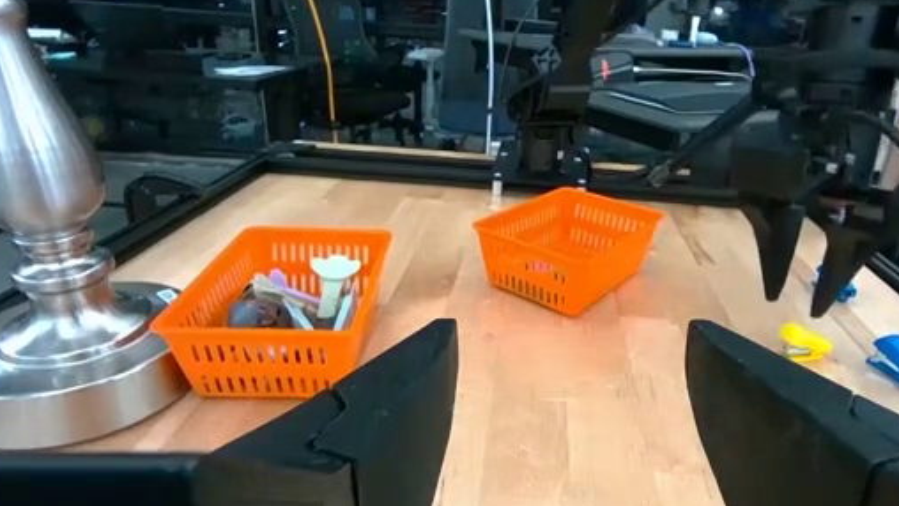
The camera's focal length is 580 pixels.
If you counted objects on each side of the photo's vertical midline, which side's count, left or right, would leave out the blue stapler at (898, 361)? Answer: Left
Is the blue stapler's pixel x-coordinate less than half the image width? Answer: No
